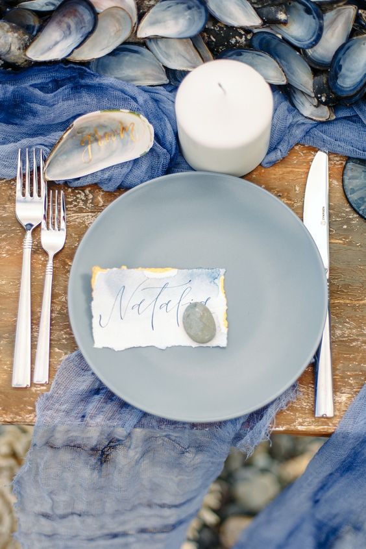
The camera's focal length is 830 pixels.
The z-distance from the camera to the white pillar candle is 27 in.
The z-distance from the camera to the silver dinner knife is 29 in.
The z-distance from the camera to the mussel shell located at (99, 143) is 30 in.
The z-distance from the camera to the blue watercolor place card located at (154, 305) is 29 in.
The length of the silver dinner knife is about 9 in.
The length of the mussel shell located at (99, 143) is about 4 in.
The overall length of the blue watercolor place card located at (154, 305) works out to 5 in.
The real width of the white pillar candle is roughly 3 in.
